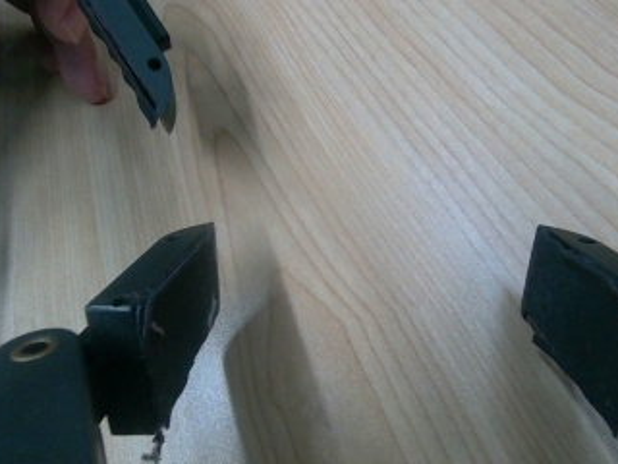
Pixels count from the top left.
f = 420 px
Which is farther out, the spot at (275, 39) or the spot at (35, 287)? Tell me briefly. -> The spot at (275, 39) is farther.
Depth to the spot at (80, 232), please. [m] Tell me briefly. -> Depth: 0.135 m.
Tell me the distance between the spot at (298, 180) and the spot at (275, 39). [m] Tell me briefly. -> They're about 0.073 m apart.
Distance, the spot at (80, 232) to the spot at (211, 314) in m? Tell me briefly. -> About 0.073 m, straight-line.
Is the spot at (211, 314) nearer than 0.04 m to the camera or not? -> No.
